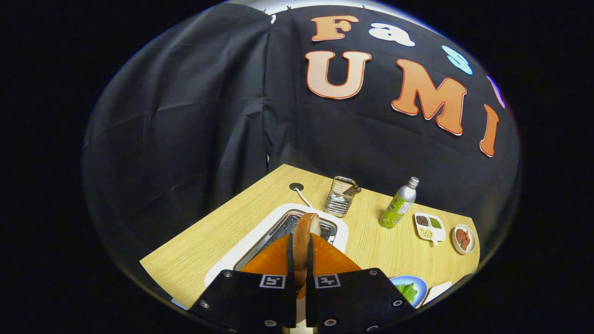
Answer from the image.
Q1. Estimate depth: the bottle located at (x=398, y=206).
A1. 344 mm.

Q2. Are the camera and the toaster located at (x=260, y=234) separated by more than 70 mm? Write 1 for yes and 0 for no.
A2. 1

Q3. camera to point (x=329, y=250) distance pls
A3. 105 mm.

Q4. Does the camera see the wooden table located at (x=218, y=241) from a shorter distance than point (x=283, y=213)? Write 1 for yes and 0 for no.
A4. 0

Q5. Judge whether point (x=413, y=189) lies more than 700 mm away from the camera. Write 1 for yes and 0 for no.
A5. 0

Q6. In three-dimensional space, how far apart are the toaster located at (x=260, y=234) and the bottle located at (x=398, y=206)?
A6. 361 mm.

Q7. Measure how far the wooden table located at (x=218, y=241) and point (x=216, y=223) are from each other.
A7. 66 mm.

